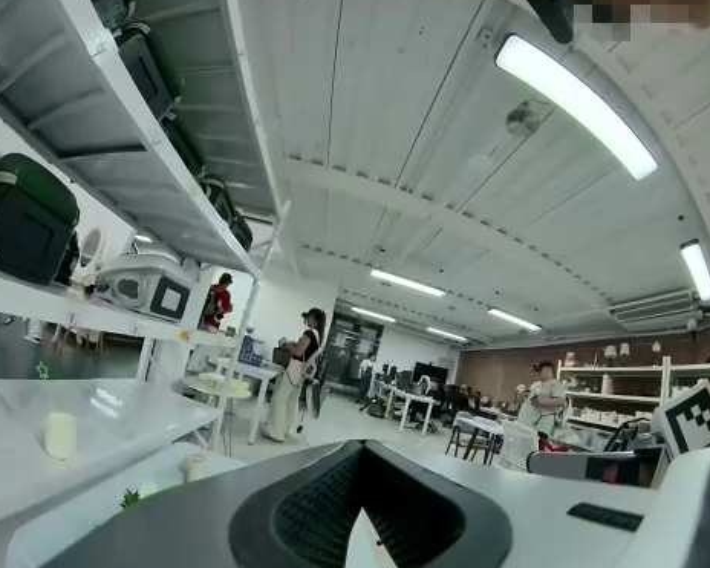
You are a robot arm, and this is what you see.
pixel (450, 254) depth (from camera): 327.3 centimetres
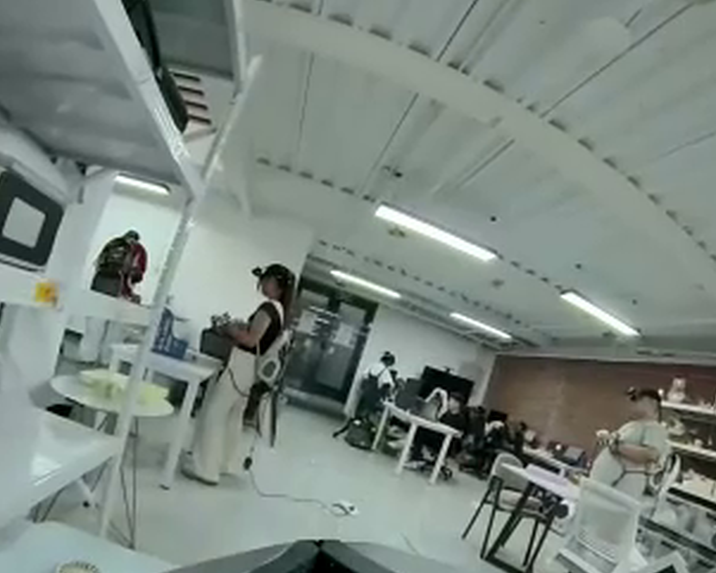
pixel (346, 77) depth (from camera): 247.1 centimetres
